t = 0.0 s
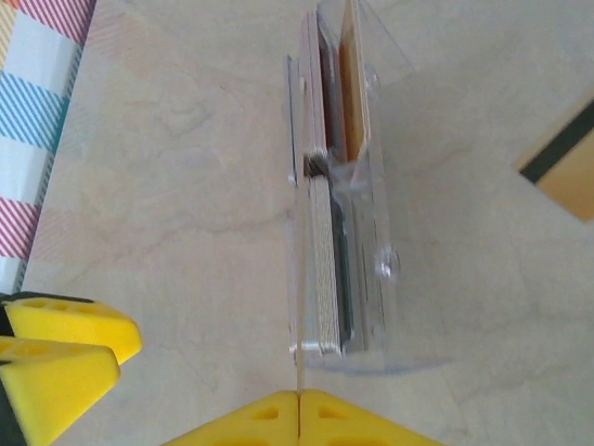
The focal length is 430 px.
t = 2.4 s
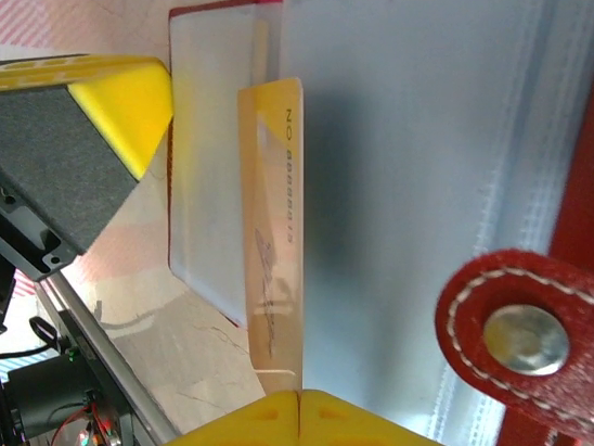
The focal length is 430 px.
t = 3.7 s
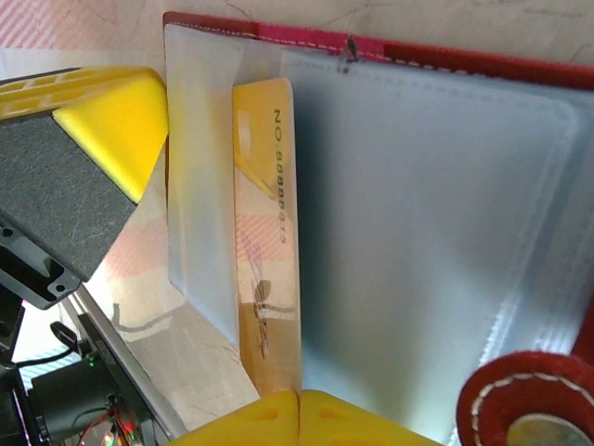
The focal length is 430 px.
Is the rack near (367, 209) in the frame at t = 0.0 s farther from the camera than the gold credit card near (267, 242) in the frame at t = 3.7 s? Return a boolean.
True
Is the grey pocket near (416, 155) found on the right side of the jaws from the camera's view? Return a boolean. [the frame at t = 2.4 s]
True
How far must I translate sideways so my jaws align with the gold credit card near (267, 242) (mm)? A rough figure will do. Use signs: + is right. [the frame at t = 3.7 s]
-7
